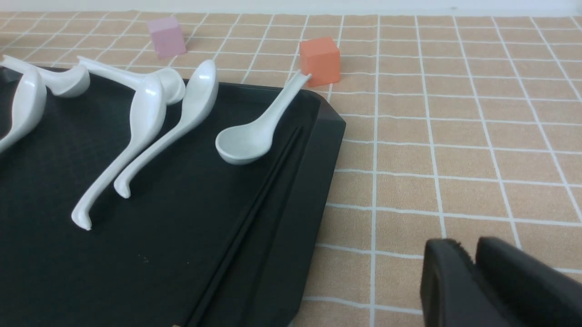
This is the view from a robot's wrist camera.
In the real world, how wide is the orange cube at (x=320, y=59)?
42 mm
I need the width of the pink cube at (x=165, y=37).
36 mm
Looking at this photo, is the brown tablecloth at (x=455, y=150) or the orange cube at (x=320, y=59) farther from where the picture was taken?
the orange cube
